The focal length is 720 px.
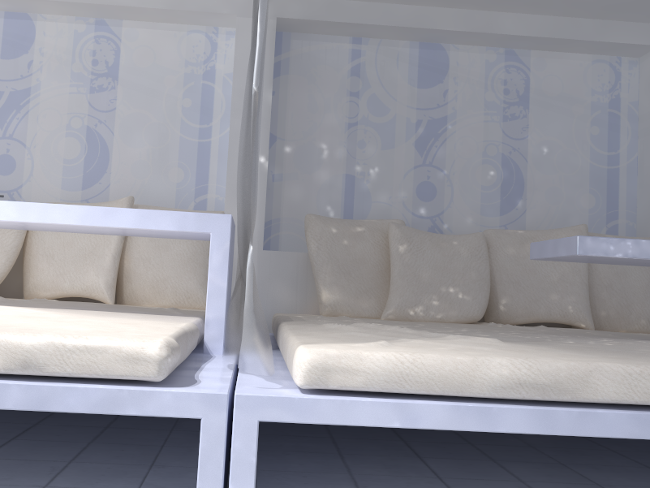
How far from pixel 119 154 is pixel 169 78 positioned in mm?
480

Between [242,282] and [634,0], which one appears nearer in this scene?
[242,282]

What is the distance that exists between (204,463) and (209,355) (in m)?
0.78

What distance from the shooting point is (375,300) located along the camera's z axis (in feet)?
11.3

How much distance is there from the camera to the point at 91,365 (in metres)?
1.48

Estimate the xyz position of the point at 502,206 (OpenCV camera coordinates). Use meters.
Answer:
(0.95, -0.20, 3.88)

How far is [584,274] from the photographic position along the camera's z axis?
3.48m

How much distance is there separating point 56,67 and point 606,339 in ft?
9.58

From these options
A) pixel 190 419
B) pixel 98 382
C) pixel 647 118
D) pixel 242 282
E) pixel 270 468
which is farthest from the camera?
pixel 647 118

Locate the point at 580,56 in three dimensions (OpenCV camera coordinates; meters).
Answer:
(1.39, -1.02, 3.97)

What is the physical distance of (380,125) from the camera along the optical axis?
3.84 meters

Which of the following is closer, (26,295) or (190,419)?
(190,419)

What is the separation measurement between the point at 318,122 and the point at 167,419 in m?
1.79

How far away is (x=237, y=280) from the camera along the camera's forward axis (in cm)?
189

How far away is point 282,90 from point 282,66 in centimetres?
13

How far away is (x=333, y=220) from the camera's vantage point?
3562 millimetres

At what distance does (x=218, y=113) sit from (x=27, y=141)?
1.00 meters

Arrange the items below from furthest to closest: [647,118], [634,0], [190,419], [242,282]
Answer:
[647,118]
[634,0]
[190,419]
[242,282]

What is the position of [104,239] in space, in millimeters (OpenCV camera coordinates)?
(-1022, -22, 3290)

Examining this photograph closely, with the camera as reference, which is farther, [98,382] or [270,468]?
[270,468]

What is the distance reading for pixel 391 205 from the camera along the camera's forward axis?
12.5ft

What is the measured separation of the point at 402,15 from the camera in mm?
3681

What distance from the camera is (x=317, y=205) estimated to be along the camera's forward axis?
12.4 feet
